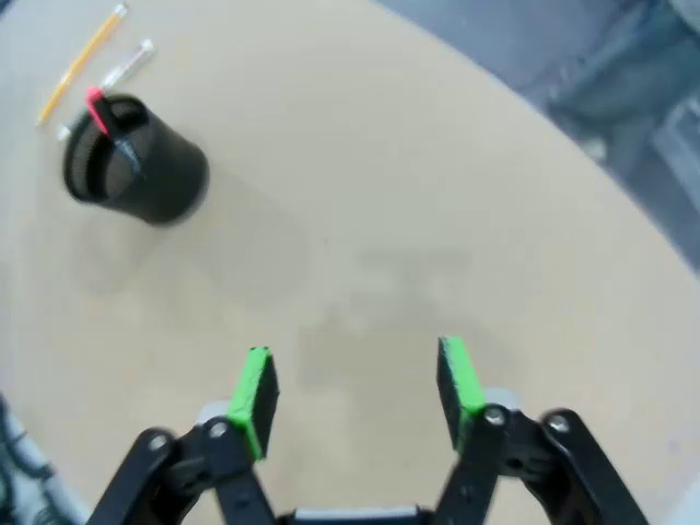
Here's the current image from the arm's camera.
The spot at (22, 270) is how far from the spot at (559, 62), in centimeters?
=> Roughly 162.4 cm in a straight line.
If I'm looking through this camera, how far away is the spot at (282, 159), in centimeters?
=> Somewhere near 31.5 cm.
What's the camera-distance offset of the spot at (559, 62) beyond the spot at (328, 51), in centimeters?
=> The spot at (559, 62) is 87.2 cm farther back.
What's the depth to the spot at (162, 339), in centimeters?
=> 30.8 cm, roughly.
How much is the distance from the spot at (198, 353) to the spot at (548, 292), in centimeters?
=> Looks like 28.9 cm.
How far does the camera sit from the spot at (22, 270), in centimeters?
=> Around 32.5 cm.
Compute the depth of the spot at (198, 353) in camera coordinates. Report lengths in centimeters.
=> I'd say 30.6 cm.
